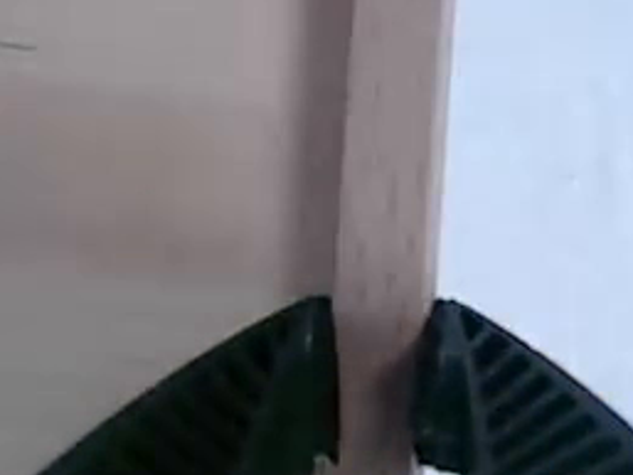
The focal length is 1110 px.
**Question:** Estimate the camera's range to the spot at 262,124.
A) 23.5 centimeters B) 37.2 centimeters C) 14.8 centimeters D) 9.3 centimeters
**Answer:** C

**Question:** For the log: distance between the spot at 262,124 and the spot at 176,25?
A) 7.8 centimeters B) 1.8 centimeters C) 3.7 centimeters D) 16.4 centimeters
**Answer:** B

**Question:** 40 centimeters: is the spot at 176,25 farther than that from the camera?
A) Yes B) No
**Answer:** B

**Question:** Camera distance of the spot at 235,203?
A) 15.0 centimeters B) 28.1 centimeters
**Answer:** A

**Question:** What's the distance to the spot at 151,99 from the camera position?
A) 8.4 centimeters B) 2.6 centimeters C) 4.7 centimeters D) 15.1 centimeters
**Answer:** D

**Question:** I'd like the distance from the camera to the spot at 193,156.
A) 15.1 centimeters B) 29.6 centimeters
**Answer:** A

